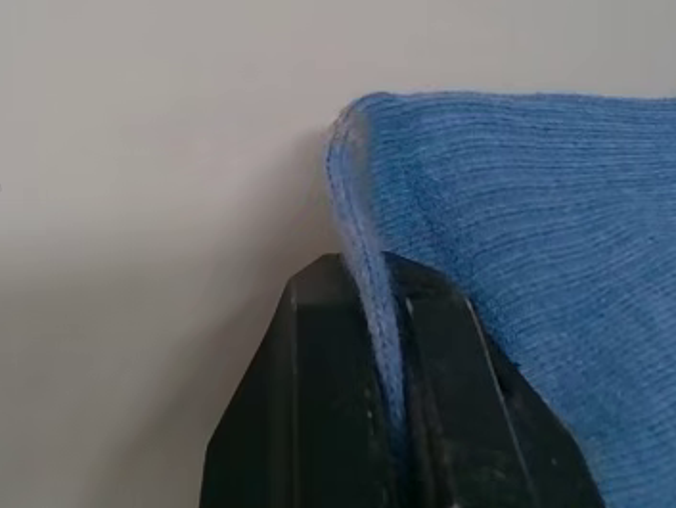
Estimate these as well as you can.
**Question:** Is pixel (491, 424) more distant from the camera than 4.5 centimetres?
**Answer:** yep

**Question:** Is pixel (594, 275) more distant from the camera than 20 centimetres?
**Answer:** nope

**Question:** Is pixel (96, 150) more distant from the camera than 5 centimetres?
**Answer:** yep

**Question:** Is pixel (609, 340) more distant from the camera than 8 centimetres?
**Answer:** yep

